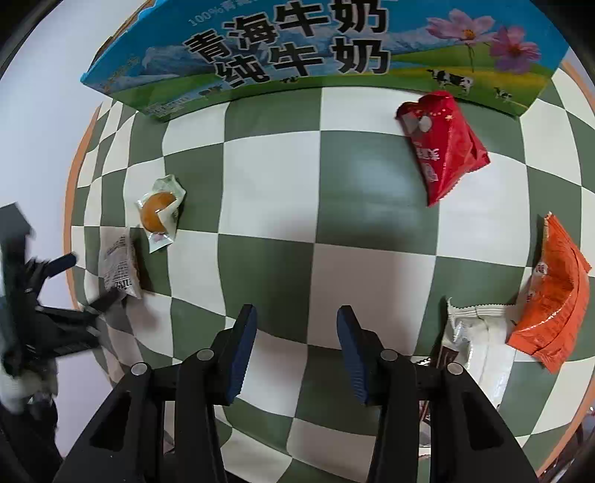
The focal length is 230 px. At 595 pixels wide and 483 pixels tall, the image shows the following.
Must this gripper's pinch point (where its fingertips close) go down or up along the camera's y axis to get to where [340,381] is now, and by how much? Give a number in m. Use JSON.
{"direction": "down", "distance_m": 0.064}

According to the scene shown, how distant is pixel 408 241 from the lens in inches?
5.49

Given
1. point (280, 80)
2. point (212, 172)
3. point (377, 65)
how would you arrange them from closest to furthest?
point (377, 65) → point (280, 80) → point (212, 172)

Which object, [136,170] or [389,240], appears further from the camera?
[136,170]

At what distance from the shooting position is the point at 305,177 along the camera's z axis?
15.8cm

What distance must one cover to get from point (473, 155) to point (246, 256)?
0.581 feet

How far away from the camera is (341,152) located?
148mm

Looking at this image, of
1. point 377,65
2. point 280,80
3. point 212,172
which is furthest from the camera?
point 212,172

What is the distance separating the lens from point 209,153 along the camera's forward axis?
0.179 m

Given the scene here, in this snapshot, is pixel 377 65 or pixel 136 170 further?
pixel 136 170

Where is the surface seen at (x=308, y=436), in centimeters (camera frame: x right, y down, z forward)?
(1.2, 17.5, 16.9)

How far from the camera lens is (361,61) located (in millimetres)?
103

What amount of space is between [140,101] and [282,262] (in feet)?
0.673

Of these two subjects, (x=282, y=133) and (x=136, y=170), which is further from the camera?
(x=136, y=170)

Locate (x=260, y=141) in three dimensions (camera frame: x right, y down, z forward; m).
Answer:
(-0.028, -0.088, 0.164)

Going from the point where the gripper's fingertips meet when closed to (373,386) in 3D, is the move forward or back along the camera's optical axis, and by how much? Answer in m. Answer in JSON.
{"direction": "back", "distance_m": 0.065}

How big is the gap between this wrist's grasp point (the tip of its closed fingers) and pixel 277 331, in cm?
5.4

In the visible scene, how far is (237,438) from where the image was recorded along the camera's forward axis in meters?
0.197

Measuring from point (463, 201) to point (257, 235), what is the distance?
15.4 cm

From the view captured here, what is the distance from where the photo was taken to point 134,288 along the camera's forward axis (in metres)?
0.213

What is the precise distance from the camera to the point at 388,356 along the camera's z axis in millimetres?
73

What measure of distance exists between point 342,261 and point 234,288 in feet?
0.299

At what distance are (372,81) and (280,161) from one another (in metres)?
0.093

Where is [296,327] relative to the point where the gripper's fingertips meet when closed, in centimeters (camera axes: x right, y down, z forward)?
(-0.1, 2.0, 4.0)

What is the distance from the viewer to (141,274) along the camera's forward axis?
0.228 m

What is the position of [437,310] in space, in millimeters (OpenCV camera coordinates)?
(98, 40, 134)

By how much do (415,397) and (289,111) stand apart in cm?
18.8
